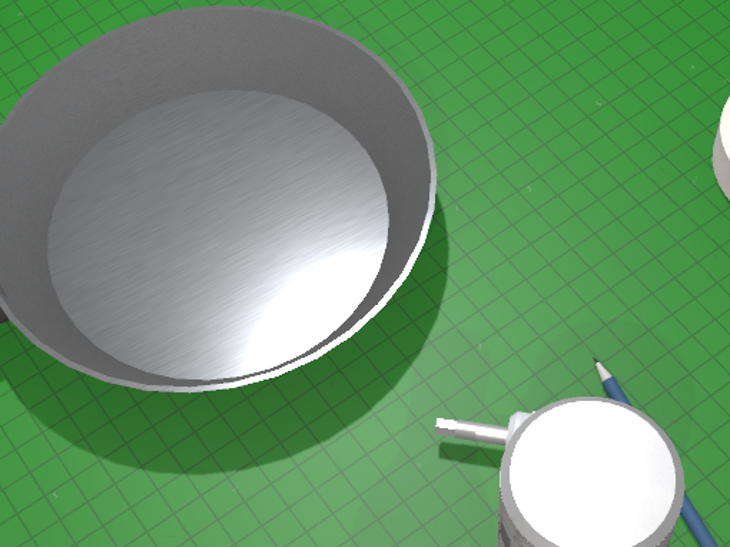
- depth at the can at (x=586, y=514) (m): 0.531
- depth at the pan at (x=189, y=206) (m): 0.749
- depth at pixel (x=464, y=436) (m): 0.654
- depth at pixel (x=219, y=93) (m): 0.787
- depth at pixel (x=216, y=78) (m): 0.785
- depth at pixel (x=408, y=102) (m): 0.724
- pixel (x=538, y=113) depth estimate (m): 0.769
